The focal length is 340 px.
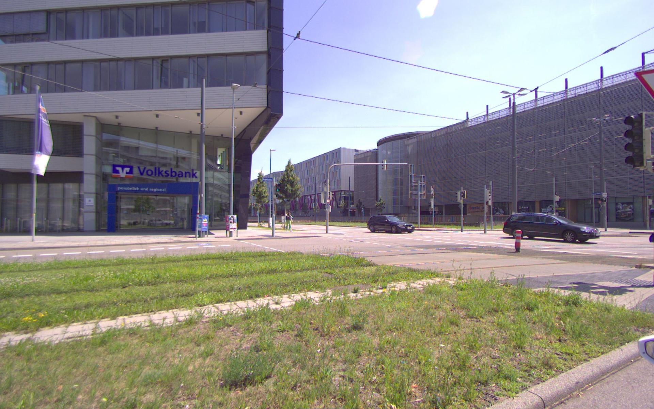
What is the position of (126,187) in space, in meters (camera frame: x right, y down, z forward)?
(-15.39, -1.39, 25.43)

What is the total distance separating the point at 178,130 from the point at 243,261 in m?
24.9

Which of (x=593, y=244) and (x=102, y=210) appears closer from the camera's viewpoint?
(x=593, y=244)

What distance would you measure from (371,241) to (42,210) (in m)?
27.7

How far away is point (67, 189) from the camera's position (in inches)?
1072

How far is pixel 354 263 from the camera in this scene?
875 cm

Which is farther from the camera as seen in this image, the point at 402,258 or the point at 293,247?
the point at 293,247

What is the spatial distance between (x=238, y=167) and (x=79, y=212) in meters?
13.1

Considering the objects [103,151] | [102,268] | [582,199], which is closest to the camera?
[102,268]

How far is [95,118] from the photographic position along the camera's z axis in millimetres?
25926

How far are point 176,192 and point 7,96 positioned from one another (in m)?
12.9

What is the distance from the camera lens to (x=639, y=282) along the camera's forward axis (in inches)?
271

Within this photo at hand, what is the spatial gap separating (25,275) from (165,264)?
2576 mm

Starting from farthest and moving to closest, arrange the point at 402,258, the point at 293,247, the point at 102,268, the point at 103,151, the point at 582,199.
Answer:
the point at 582,199
the point at 103,151
the point at 293,247
the point at 402,258
the point at 102,268

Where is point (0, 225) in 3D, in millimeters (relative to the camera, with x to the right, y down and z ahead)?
(-25642, 1387, 26111)

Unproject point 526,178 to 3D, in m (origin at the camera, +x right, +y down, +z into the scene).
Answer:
(38.83, -5.34, 66.04)

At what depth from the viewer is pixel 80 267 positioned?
8306 mm

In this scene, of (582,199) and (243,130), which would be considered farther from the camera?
(582,199)

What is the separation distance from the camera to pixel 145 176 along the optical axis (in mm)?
31749

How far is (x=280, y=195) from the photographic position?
33369 millimetres

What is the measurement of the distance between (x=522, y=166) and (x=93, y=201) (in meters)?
70.3

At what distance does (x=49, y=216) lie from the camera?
89.8ft

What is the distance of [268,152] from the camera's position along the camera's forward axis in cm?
3836
